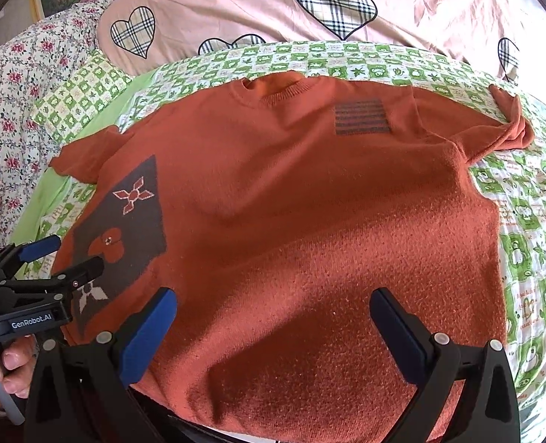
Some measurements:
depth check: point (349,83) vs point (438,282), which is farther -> point (349,83)
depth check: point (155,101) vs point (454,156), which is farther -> point (155,101)
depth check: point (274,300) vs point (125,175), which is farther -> point (125,175)
